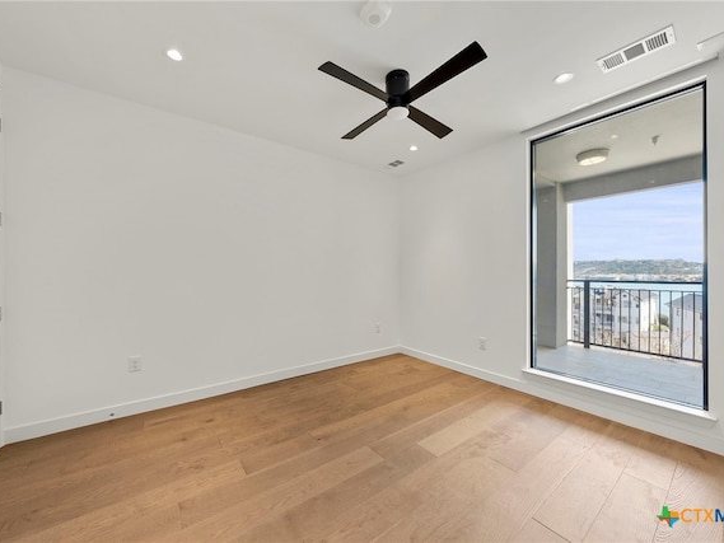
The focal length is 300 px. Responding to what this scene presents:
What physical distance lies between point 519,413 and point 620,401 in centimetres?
78

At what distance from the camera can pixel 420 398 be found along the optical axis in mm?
2952

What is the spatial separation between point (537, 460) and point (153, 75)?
151 inches

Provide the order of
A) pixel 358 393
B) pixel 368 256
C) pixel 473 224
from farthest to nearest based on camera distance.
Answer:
pixel 368 256
pixel 473 224
pixel 358 393

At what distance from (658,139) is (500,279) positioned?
71.8 inches

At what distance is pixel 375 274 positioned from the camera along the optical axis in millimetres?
4397

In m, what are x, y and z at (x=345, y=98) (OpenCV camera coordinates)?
(-0.14, -1.45, 2.51)

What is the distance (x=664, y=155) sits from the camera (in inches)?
110

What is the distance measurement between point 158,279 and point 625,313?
525 cm

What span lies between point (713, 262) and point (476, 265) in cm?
185

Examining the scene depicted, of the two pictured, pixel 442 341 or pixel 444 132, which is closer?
pixel 444 132

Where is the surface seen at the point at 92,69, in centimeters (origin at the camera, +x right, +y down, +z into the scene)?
(-197, -148, 217)

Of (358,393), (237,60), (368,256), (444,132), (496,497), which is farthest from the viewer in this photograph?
(368,256)

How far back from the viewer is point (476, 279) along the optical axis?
3627mm

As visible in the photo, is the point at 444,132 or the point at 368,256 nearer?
the point at 444,132

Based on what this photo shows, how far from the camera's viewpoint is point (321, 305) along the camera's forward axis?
3.81m

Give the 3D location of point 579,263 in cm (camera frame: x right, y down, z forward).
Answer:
(262, -9, 364)

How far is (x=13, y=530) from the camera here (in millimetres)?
1421

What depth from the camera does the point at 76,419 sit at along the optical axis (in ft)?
7.72

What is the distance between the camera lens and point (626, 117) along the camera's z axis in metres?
2.67

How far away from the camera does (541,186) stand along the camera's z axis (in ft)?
11.1

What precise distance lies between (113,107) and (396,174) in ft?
10.9
